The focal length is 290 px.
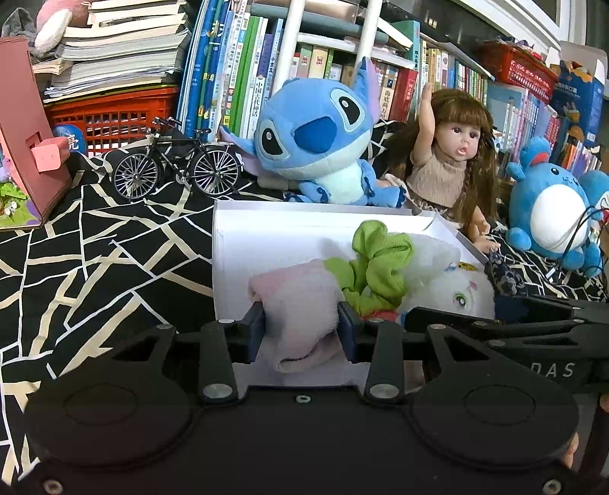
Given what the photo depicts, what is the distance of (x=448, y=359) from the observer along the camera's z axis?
6.6 cm

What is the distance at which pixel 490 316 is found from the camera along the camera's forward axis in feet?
0.58

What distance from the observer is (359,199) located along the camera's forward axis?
0.36 m

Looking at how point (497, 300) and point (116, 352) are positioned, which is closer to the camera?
point (116, 352)

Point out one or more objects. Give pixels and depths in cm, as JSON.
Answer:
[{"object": "pale pink plush sock", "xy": [297, 300], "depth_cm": 13.3}]

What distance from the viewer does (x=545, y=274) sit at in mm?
358

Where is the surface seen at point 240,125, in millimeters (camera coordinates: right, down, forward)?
(-93, -172, 396)

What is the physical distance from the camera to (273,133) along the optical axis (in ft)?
1.01

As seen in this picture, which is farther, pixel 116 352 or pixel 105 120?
pixel 105 120

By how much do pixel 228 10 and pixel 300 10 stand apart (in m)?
0.10

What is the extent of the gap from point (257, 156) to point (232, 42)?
0.17 metres

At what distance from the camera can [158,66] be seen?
0.28m

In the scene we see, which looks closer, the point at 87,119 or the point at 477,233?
the point at 87,119

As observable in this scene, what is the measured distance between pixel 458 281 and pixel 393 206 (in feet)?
0.64

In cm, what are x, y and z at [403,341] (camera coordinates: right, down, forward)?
(3.3, 3.3, 8.5)

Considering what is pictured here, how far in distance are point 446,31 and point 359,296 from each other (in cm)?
81.9

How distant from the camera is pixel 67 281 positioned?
0.610 feet

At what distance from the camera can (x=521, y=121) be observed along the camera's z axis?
1.516ft
